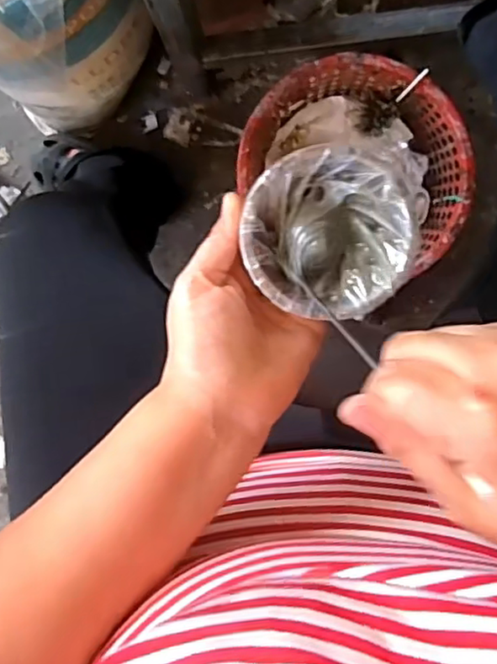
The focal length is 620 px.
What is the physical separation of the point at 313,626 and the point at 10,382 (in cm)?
37.8

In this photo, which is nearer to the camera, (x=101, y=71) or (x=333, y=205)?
(x=333, y=205)

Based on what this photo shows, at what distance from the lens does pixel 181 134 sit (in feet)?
3.218

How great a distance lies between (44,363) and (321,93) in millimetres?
519

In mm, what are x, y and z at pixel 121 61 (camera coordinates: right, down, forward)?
(-183, -389, 837)

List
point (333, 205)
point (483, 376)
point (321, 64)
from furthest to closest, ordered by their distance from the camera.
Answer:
point (321, 64) > point (333, 205) > point (483, 376)

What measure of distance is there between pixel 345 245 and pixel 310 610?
0.527ft

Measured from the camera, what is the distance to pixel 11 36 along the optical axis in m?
0.645

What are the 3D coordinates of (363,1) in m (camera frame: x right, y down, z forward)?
(0.189, -0.537, 0.945)

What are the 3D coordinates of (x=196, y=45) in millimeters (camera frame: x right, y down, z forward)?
(-70, -386, 784)

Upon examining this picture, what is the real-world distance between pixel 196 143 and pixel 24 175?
294 mm

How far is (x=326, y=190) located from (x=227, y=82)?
75.0cm

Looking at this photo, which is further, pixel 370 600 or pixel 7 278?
pixel 7 278

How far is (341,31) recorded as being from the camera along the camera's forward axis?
30.22 inches

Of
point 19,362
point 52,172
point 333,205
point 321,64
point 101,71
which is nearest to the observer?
point 333,205

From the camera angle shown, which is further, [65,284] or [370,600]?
[65,284]

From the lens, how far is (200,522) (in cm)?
32.8

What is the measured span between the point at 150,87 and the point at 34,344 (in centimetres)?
60.5

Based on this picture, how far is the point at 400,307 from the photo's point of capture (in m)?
0.973

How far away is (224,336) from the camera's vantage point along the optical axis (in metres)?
0.302

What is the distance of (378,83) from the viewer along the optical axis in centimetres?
77.8

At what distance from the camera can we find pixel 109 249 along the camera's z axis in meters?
0.557

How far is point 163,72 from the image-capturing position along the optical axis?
3.169ft
